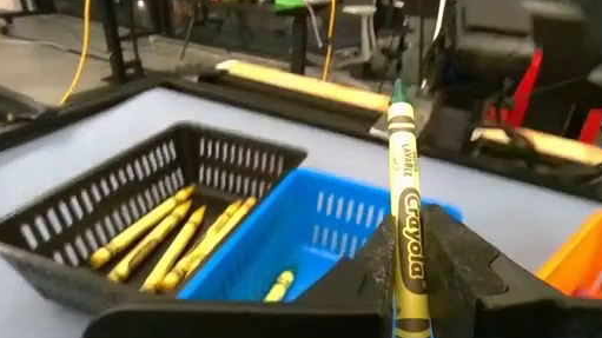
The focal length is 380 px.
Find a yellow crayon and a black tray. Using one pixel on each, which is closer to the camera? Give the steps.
Yellow crayon: at (127, 236), depth ≈ 24.7 cm
Black tray: at (46, 237), depth ≈ 20.7 cm
Compare the depths: 20.7 < 24.7
Closer: black tray
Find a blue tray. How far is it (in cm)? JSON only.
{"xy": [311, 225], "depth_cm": 26.3}
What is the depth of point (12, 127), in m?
0.336
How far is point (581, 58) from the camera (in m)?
0.633
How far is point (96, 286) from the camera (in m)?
0.163
